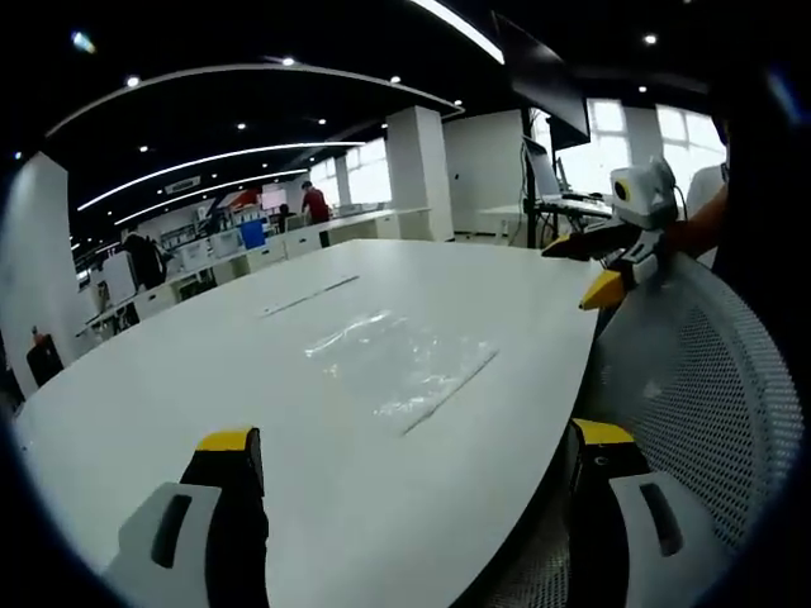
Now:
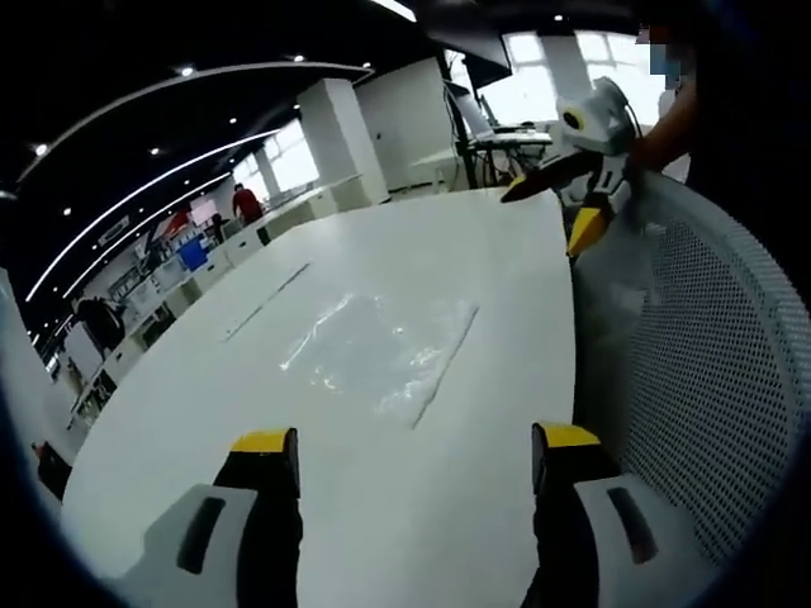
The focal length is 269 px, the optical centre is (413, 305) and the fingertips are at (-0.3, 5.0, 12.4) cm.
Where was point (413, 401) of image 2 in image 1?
[412, 414]
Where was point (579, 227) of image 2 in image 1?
[596, 285]
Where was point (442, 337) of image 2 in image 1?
[456, 368]
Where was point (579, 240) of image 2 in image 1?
[593, 296]
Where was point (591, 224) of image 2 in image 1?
[608, 286]
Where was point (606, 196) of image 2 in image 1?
[631, 264]
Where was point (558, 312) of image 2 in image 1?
[568, 373]
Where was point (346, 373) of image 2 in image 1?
[361, 375]
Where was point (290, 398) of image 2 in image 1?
[302, 383]
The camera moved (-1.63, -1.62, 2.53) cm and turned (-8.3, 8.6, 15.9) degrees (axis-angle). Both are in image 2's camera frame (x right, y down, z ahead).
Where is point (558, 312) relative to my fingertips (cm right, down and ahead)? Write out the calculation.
Same point in image 1: (568, 373)
Lens distortion: too large to triangulate
Depth ≈ 27.1 cm
Right of the camera ≈ 16.3 cm
Down from the camera ≈ 0.8 cm
Offset = (right, down, depth) - fingertips = (16.3, 0.8, 27.1) - (-0.3, 5.0, 12.4) = (16.6, -4.2, 14.7) cm
Between the fingers? no
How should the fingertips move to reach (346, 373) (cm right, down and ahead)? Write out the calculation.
Same point in image 1: (361, 375)
Lens distortion: small
Corrected for the turn = (361, 375) rotated by (8.3, -8.6, -15.9) degrees = (337, 354)
Disparity in y = 354 - 373 = -19 px
Pixels from centre = 354 - 305 = 49 px
Depth = (focal length · move down - pixels from centre · move ahead) / disparity = (269 · (-1.62) - 49 · 2.53) / (-19) = (-435.78 - 123.97) / (-19) = -559.75 / (-19) = 29.5 cm
Right of the camera ≈ -7.6 cm
Down from the camera ≈ 7.8 cm
Offset = (right, down, depth) - fingertips = (-7.6, 7.8, 29.5) - (-0.3, 5.0, 12.4) = (-7.3, 2.8, 17.1) cm
Between the fingers? no
